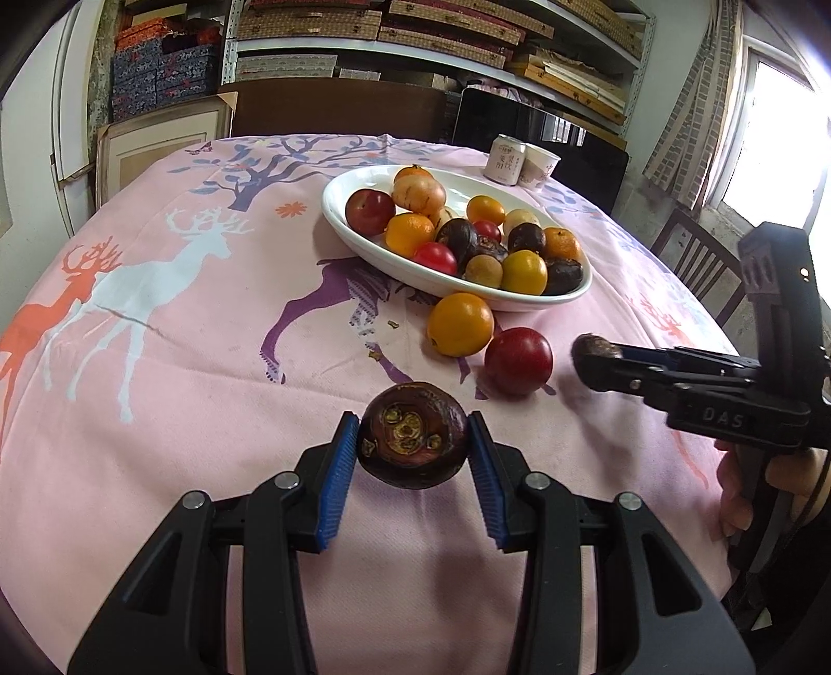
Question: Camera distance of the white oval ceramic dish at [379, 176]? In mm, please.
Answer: 319

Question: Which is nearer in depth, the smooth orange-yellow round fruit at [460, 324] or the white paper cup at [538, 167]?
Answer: smooth orange-yellow round fruit

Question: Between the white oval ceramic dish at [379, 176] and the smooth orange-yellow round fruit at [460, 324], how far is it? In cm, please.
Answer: 23.5

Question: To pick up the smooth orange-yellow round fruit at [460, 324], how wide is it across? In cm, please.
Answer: 3.8

